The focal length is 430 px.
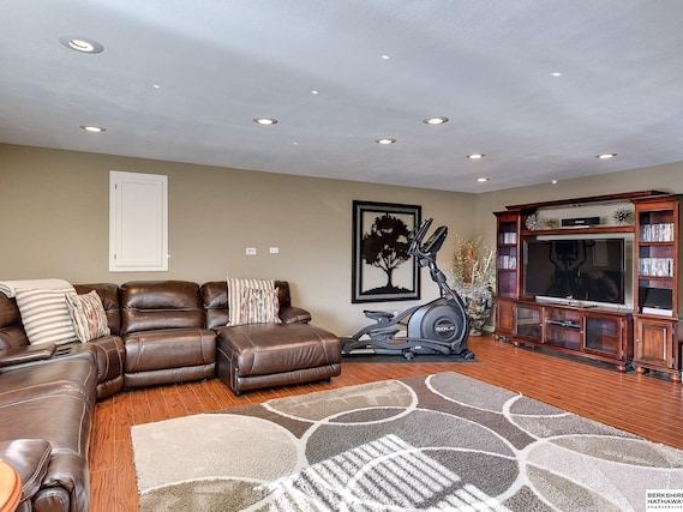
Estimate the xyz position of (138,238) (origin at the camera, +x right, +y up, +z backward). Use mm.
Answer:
(-2275, 202, -4904)

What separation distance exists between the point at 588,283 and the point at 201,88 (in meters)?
5.09

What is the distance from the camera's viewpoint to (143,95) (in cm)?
291

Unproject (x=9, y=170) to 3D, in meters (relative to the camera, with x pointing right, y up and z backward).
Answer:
(-3.27, 0.84, -4.31)

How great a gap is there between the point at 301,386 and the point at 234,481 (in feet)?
5.79

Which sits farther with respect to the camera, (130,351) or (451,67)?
(130,351)

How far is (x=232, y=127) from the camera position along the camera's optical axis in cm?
365

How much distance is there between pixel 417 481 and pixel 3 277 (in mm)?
4352

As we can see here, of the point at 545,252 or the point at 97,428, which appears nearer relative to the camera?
the point at 97,428

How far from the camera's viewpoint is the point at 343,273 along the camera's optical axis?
245 inches

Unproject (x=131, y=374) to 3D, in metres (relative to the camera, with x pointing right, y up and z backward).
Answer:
(-1.90, -1.08, -3.95)

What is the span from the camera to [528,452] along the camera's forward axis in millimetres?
2733

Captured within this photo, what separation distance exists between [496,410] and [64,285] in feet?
13.2

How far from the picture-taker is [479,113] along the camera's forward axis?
3215 millimetres

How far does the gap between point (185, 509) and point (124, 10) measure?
2.34 metres

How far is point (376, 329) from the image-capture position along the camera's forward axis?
17.8 feet

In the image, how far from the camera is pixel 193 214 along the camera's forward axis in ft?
17.0

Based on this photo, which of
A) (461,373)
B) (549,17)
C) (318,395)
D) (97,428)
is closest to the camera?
(549,17)

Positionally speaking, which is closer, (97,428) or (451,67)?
(451,67)

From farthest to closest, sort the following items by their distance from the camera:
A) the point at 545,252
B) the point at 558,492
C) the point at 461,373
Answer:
the point at 545,252
the point at 461,373
the point at 558,492

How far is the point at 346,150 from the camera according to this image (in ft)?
14.6

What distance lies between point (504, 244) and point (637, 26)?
4841 mm

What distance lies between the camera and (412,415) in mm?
3355
